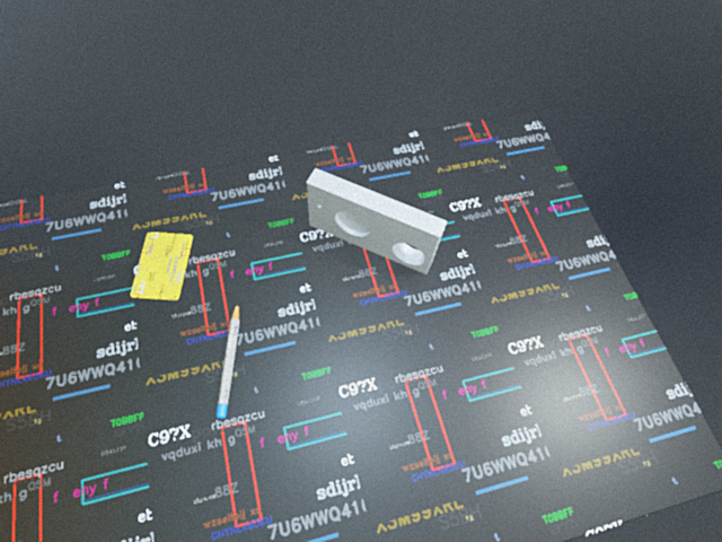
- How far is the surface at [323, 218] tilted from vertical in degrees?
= 0
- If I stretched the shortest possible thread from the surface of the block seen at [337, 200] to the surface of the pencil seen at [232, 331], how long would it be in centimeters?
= 13.2
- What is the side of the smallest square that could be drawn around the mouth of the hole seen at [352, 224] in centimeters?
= 4.4
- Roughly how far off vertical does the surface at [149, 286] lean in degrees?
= 90
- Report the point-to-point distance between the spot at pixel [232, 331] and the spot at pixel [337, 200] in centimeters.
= 18.4
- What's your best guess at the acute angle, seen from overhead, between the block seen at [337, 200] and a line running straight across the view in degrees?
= 24
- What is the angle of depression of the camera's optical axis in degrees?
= 62
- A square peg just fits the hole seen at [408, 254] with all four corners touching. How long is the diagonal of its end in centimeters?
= 4.0
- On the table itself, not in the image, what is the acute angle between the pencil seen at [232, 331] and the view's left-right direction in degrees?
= 88
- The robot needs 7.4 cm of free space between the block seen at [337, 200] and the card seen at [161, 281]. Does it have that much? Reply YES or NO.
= YES
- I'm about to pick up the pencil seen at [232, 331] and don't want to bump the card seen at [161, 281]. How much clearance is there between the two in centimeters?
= 6.7
